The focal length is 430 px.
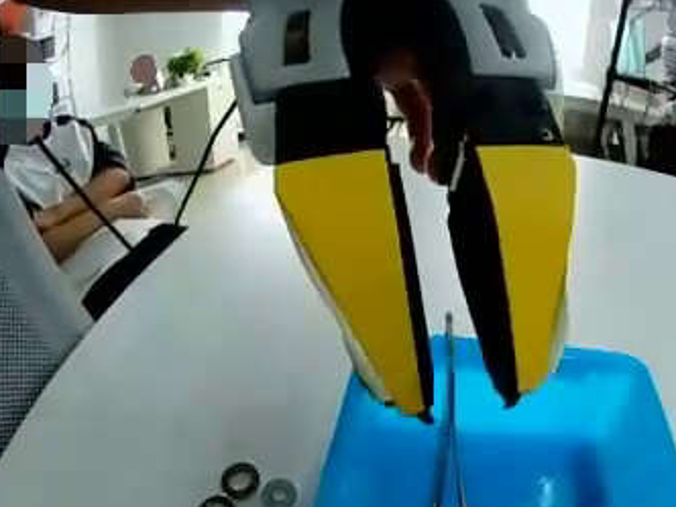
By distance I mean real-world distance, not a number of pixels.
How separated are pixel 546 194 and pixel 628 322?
24.2 cm

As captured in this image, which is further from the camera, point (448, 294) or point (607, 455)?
point (448, 294)

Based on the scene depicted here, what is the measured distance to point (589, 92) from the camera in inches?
82.21

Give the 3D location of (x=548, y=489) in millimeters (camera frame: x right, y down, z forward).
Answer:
(86, 99, 146)

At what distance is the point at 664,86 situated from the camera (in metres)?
1.403

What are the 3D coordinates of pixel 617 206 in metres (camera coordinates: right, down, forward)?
(0.330, -0.073, 0.443)

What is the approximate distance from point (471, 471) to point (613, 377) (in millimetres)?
75

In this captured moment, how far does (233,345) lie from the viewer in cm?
26.1

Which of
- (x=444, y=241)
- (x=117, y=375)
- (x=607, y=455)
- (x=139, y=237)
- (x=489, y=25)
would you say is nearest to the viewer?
(x=489, y=25)

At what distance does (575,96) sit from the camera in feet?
6.128

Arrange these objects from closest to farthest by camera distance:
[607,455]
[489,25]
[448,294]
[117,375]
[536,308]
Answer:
[536,308] < [489,25] < [607,455] < [117,375] < [448,294]

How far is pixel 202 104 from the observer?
3.145 metres

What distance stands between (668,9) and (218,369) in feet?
6.445

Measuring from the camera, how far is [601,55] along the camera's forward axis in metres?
3.116

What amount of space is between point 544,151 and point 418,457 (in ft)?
0.484

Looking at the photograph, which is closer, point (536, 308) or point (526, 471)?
point (536, 308)

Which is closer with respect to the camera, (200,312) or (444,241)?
(200,312)

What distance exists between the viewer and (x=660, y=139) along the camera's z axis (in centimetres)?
174.8

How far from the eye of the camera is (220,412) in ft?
0.697

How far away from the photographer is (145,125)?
3289 mm

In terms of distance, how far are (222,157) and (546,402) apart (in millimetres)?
3582

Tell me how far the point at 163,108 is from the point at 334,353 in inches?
146.83

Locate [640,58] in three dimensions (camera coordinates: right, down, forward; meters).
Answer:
(1.144, -0.907, 1.343)
